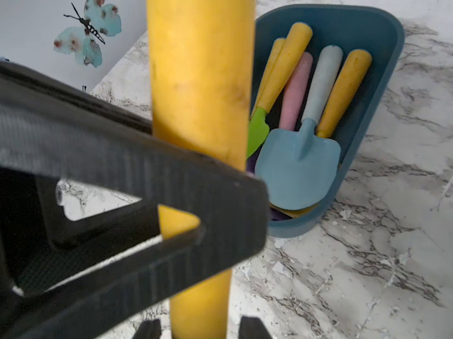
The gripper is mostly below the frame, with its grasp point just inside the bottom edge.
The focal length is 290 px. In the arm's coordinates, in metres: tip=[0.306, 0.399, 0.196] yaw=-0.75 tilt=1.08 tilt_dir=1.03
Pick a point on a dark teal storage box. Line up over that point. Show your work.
Dark teal storage box: at (353, 27)
Spot straight below the gripper: (193, 338)
Offset right in the picture ≈ 0.135 m
Offset up in the picture ≈ 0.283 m
Picture right, in the arm's axes = (cos(yaw), sin(yaw)) = (cos(-0.75), sin(-0.75)) = (0.732, -0.682)
Picture up, in the arm's axes = (-sin(yaw), cos(yaw)) = (0.682, 0.732)
Move = offset right * picture right + offset up * picture up = 0.135 * (0.732, -0.682) + 0.283 * (0.682, 0.732) = (0.292, 0.115) m
Target = tip + move = (0.306, 0.399) + (0.292, 0.115) = (0.598, 0.514) m
Length of the move = sqrt(0.292^2 + 0.115^2) = 0.314 m
Lined up before the move (within 0.02 m)? 0.314 >= 0.02, so no
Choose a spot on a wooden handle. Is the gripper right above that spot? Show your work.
Wooden handle: at (358, 59)
Spot straight below the gripper: (193, 338)
Offset right in the picture ≈ 0.134 m
Offset up in the picture ≈ 0.256 m
Picture right, in the arm's axes = (cos(yaw), sin(yaw)) = (cos(-0.75), sin(-0.75)) = (0.732, -0.682)
Picture up, in the arm's axes = (-sin(yaw), cos(yaw)) = (0.682, 0.732)
Move = offset right * picture right + offset up * picture up = 0.134 * (0.732, -0.682) + 0.256 * (0.682, 0.732) = (0.273, 0.096) m
Target = tip + move = (0.306, 0.399) + (0.273, 0.096) = (0.579, 0.495) m
Length of the move = sqrt(0.273^2 + 0.096^2) = 0.289 m
Lined up (within 0.02 m)? 0.289 >= 0.02, so no
